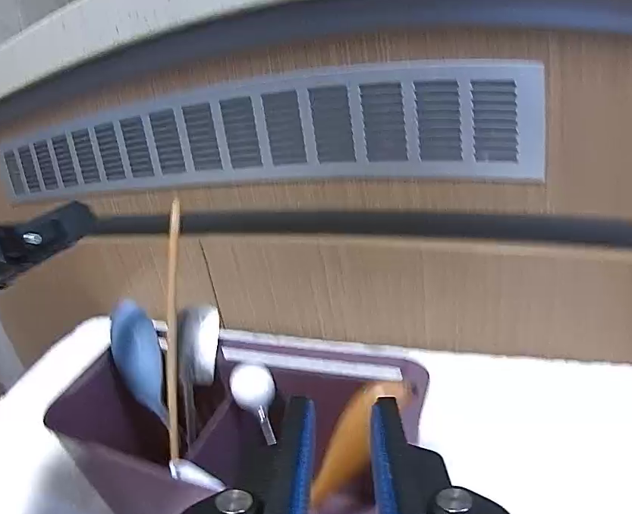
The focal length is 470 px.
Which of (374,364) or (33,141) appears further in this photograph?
(33,141)

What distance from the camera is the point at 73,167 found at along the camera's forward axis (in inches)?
17.30

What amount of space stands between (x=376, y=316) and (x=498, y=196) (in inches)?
5.73

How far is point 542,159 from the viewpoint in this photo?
0.917ft

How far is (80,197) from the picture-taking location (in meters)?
0.455

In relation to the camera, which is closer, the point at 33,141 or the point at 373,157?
the point at 373,157

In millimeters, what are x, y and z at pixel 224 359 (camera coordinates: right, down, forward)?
(-49, 54, 241)

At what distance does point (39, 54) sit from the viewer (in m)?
0.358

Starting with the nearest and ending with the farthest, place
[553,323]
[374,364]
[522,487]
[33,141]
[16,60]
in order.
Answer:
[374,364] → [522,487] → [553,323] → [16,60] → [33,141]

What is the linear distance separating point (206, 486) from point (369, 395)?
81mm

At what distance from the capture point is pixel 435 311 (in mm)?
363

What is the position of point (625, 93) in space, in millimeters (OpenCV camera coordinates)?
(195, -109, 237)

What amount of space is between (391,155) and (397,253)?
0.077m

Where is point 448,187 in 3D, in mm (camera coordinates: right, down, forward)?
(91, -49, 315)

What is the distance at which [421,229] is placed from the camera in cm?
34.6

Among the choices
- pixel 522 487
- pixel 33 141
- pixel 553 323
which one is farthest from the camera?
pixel 33 141

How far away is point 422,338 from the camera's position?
379 mm

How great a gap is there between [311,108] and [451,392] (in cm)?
23.2

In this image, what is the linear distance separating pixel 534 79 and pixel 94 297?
0.514 m

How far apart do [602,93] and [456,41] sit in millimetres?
100

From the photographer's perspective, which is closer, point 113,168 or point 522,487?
point 522,487

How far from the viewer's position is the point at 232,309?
0.446m

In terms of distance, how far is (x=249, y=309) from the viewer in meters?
0.438
